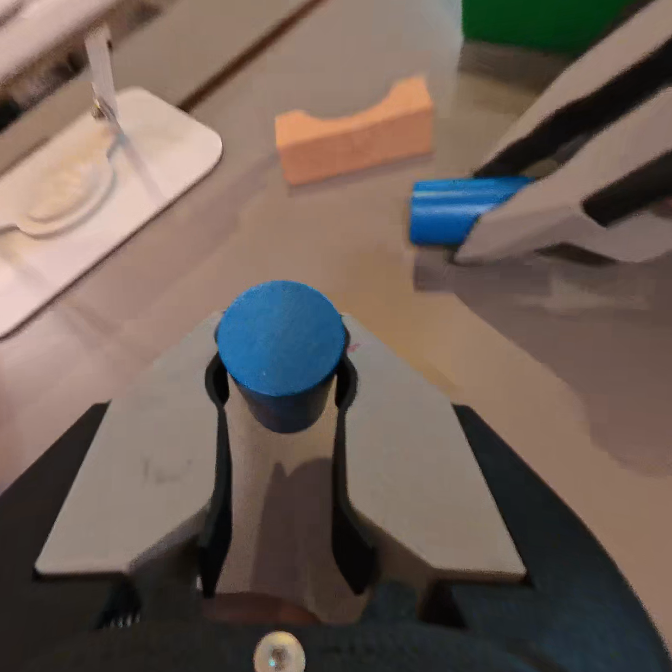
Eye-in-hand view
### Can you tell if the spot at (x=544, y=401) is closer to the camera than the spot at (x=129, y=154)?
yes

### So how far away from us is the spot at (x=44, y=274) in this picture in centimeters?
28.3

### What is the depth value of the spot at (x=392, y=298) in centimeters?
23.4

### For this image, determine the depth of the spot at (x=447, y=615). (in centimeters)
6.2

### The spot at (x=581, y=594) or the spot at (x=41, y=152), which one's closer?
spot at (x=581, y=594)

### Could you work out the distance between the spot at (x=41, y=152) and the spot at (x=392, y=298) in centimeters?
34.3

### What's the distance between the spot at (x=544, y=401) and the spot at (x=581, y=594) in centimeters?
14.2

